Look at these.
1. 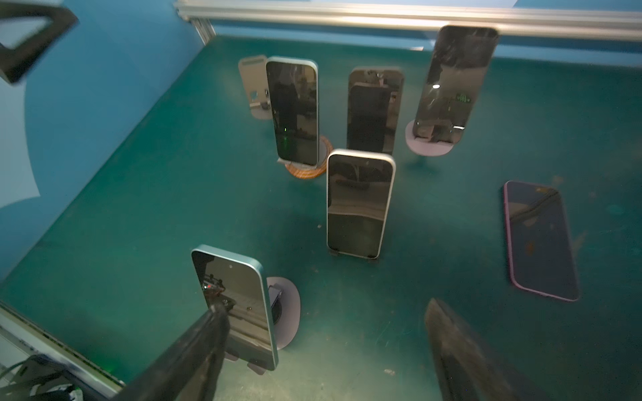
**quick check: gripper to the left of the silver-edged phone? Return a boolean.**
False

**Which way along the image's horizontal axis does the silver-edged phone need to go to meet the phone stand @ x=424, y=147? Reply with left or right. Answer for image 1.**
Right

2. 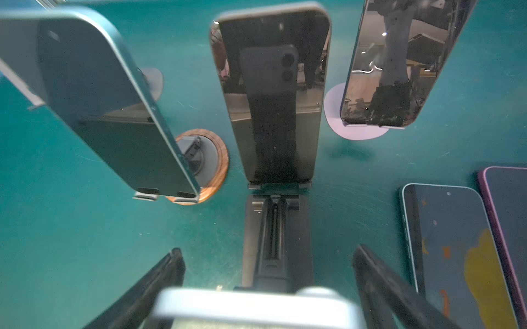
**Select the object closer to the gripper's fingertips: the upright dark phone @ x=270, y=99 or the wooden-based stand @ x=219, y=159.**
The upright dark phone

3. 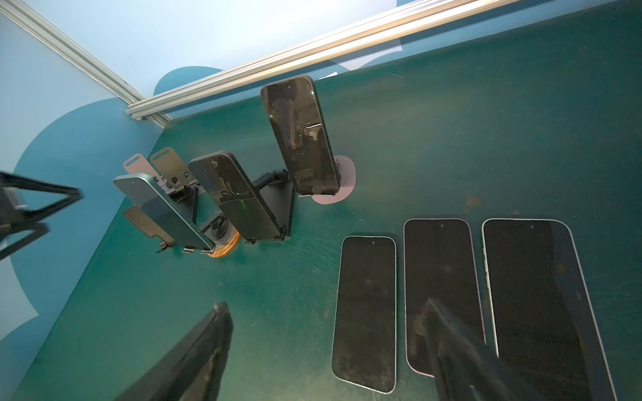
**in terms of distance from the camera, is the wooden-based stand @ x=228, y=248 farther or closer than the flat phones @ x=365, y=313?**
Farther

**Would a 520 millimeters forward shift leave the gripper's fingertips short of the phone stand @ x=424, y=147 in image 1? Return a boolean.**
False

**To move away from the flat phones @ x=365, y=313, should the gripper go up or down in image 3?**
Up

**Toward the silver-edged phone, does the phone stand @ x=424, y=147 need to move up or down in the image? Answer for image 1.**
Up

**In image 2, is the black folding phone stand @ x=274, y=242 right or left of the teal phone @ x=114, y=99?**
Right

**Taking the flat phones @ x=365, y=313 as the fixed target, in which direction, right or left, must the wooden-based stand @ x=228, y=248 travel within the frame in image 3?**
Right

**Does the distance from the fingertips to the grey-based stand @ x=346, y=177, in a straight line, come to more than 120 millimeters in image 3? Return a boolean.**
True

